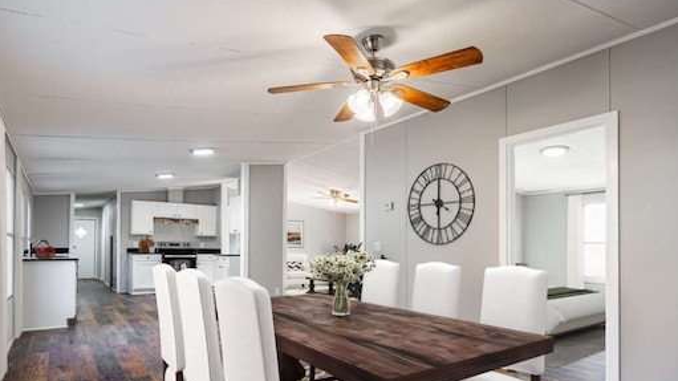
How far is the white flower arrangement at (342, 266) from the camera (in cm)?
231.8
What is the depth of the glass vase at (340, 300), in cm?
245.9
